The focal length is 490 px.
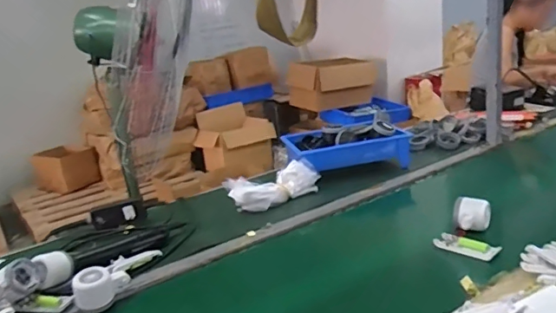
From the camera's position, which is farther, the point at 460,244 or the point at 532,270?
the point at 460,244

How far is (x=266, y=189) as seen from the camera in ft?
3.668

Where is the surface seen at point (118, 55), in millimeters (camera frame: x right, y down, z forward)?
(-353, -225, 1096)

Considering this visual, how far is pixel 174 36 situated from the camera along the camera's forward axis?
139.1cm

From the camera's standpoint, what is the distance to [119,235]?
3.415 feet

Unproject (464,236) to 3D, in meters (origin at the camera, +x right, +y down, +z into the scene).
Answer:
(0.335, 0.143, 0.886)

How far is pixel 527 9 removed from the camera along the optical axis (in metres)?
2.095

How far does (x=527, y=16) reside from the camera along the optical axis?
2.115 m

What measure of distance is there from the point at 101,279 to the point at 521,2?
2035mm

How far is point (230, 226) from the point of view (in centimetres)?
102.4

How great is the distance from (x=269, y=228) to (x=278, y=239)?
4.4 cm

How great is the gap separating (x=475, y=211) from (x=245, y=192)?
18.68 inches

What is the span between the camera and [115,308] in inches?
32.51

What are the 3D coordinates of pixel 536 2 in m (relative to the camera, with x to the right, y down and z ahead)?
(1.095, -0.654, 2.080)

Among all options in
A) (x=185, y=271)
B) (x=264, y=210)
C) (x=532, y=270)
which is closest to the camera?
(x=532, y=270)

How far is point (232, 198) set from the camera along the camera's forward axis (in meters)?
1.085

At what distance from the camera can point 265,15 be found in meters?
0.405

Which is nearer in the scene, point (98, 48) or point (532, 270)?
point (532, 270)

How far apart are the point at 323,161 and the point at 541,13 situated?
146.5 centimetres

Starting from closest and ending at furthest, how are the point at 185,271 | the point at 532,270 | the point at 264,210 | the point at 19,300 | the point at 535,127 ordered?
the point at 532,270 → the point at 19,300 → the point at 185,271 → the point at 264,210 → the point at 535,127

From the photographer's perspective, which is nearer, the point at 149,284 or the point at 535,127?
the point at 149,284

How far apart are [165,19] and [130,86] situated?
22.7cm

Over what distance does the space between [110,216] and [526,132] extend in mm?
1194
